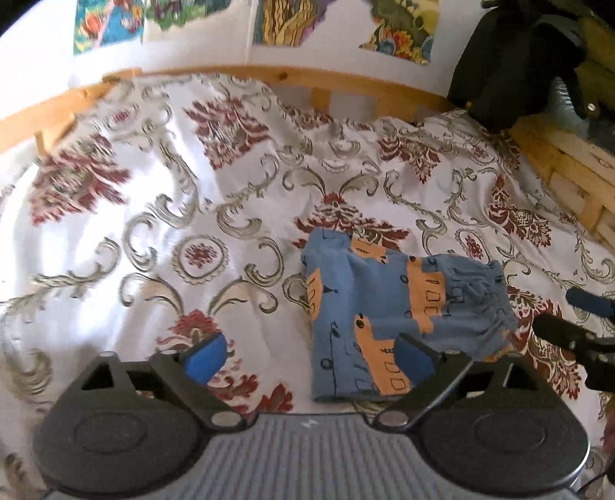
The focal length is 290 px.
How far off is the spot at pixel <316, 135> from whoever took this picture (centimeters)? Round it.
53
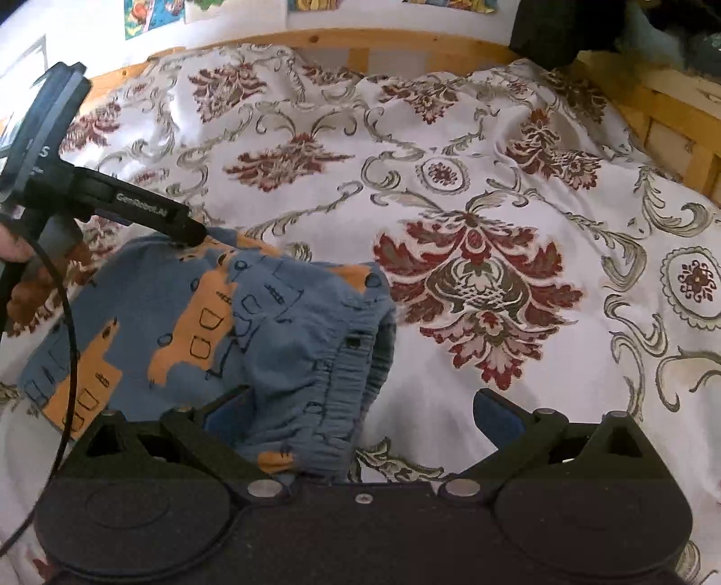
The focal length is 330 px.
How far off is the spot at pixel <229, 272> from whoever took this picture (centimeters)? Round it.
17
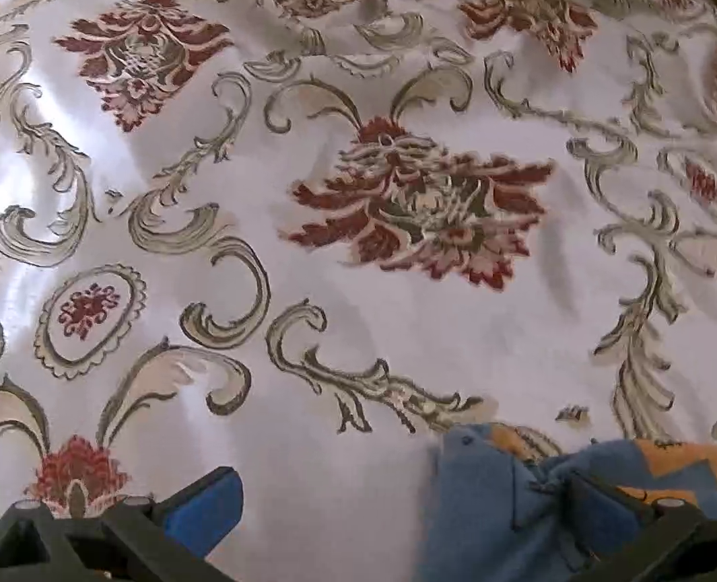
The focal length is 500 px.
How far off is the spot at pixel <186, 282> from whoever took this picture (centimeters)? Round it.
24
